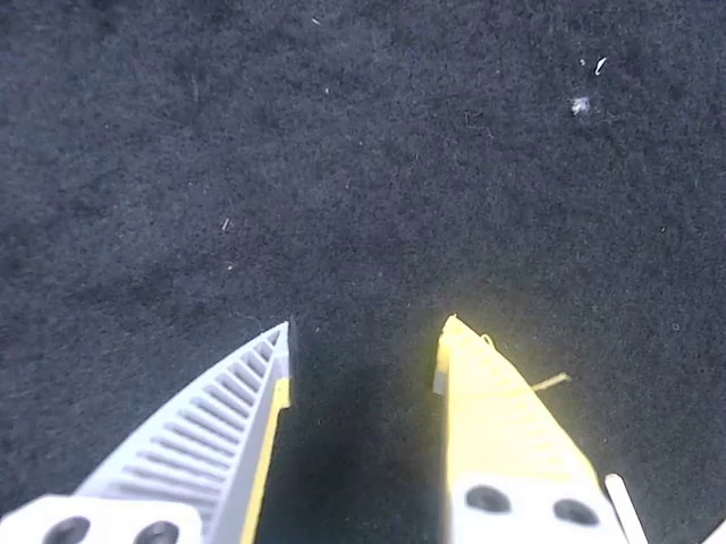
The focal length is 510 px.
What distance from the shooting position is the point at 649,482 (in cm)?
17.8

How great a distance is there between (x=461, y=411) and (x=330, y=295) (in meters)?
0.06

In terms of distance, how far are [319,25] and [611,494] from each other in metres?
0.17

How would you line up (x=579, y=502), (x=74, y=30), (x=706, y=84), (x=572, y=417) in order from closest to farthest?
(x=579, y=502) < (x=74, y=30) < (x=572, y=417) < (x=706, y=84)

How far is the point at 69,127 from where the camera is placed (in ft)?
0.42

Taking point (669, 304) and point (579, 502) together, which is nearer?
point (579, 502)

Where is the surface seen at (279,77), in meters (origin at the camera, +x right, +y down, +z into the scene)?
(-0.020, -0.052, 0.144)

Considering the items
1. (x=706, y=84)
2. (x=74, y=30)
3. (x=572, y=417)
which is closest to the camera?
(x=74, y=30)

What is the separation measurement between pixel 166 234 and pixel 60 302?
0.03 metres

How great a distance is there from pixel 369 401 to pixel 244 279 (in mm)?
50

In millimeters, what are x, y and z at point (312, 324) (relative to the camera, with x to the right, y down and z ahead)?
(-11, 17, 144)

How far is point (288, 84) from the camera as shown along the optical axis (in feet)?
0.47

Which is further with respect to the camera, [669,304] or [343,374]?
[669,304]

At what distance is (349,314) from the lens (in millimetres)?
148

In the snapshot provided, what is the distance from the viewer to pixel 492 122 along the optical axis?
16.5 cm

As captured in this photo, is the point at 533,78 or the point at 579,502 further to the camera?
the point at 533,78

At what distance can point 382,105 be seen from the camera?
153 mm

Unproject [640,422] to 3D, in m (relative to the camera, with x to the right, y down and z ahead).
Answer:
(0.100, 0.054, 0.178)

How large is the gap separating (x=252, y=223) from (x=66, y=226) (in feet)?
0.15

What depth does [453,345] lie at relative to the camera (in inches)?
4.70

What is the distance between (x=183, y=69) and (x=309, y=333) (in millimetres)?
78

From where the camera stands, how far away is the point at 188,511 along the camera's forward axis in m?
0.07

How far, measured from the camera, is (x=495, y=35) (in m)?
0.17
